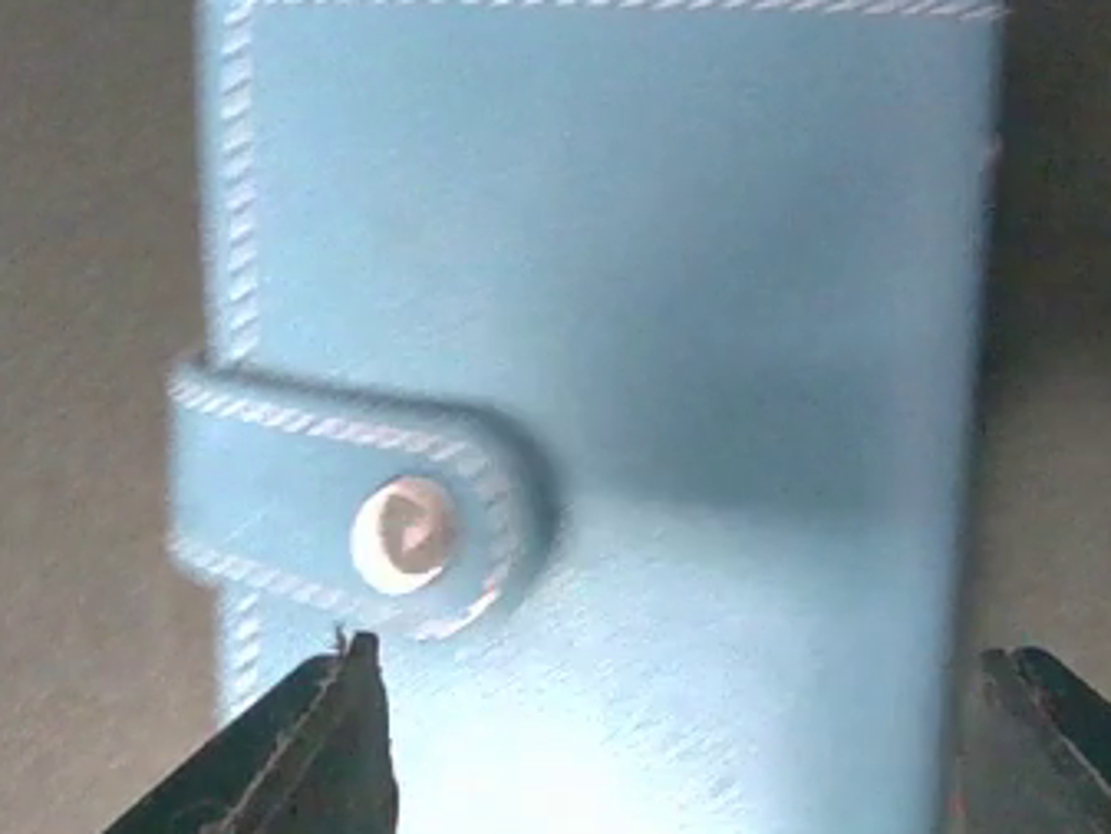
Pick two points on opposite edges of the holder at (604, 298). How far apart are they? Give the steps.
Actual span ≈ 7.9 cm
Opposite edges: (170, 466), (965, 525)
Apparent span = √((965 − 170)² + (525 − 466)²) = 797 px
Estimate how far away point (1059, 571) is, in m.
0.130
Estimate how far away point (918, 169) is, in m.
0.109
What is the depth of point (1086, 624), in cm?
12.9
